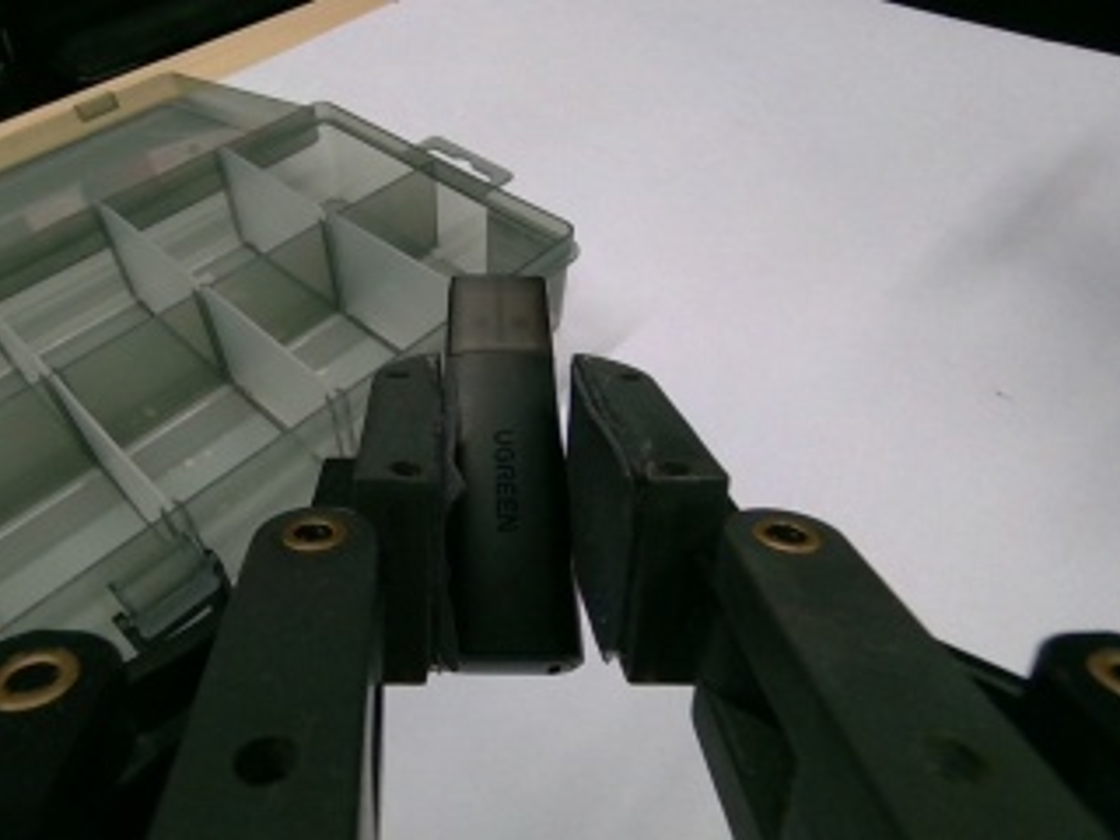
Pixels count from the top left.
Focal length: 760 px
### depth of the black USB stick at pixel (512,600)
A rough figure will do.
I'd estimate 9 cm.

